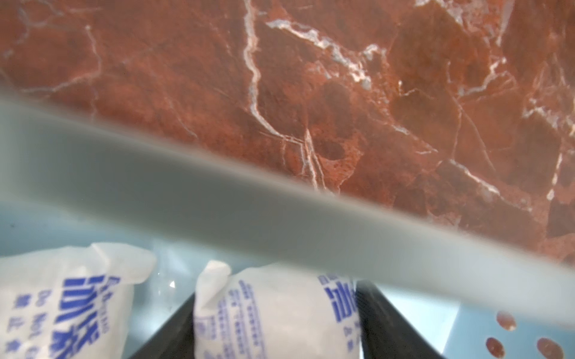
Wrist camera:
Operator: Is point (499, 52) more remote from the camera than point (135, 96)?
Robot: Yes
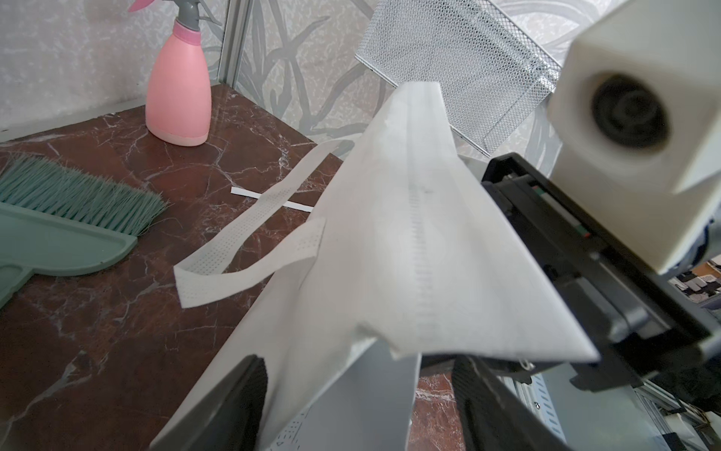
Operator: Is point (261, 73) more remote from the camera than point (83, 85)?
Robot: Yes
